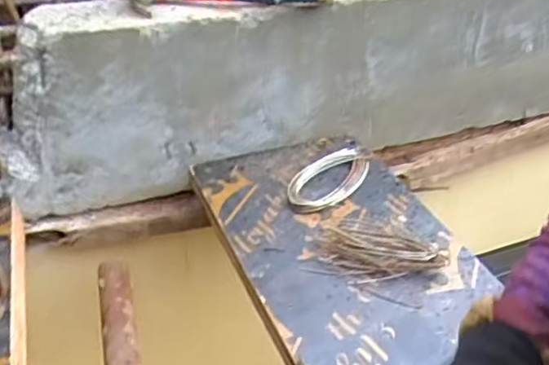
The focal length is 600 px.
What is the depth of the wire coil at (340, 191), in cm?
95.8
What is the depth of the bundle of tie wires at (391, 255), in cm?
81.8
